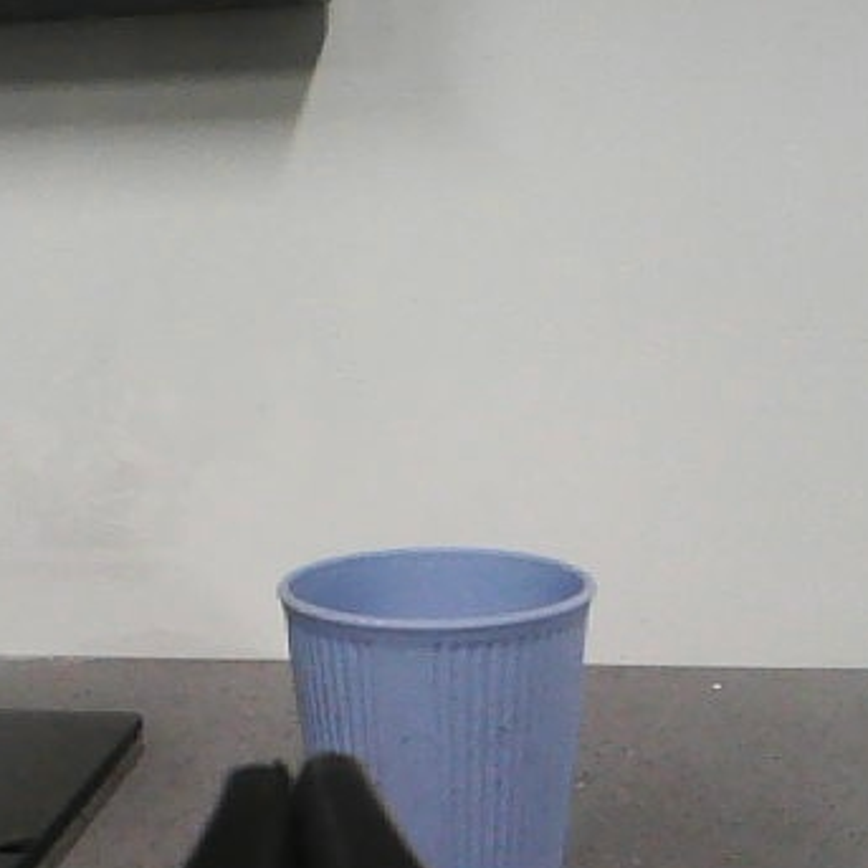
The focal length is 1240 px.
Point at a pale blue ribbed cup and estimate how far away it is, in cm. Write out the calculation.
Location: (434, 656)
Edge pixels: (308, 745), (569, 774)
Apparent span = √((569 - 308)² + (774 - 745)²) = 263 px
Real span ≈ 6.5 cm
Depth = focal length × real span / apparent span = 1240 × 6.5 / 263 = 30.6 cm
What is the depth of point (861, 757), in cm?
48.1
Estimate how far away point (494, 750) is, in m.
0.288
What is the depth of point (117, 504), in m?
0.615
